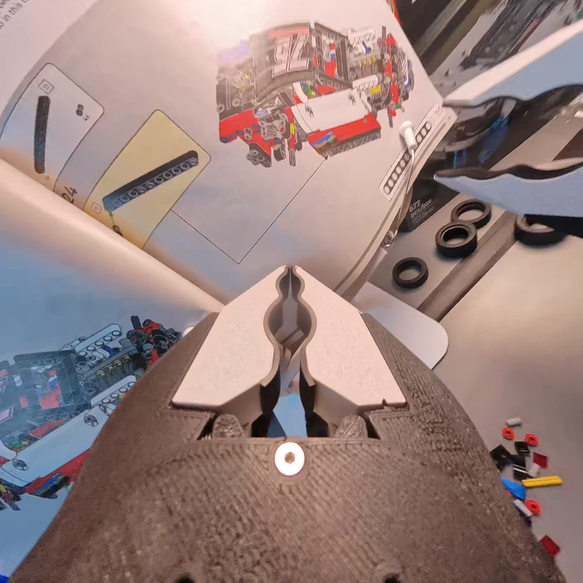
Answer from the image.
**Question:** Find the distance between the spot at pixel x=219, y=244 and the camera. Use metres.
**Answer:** Maybe 0.143 m.

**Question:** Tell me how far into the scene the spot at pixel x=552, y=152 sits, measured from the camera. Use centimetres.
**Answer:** 30.5 cm or so.

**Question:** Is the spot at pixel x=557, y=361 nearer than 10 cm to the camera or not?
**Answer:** no

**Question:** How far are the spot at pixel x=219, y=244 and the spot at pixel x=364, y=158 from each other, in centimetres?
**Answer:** Looks like 11.8 cm.

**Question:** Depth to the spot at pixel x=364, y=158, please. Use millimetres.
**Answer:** Close to 172 mm.

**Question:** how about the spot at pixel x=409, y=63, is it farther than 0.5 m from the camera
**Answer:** no

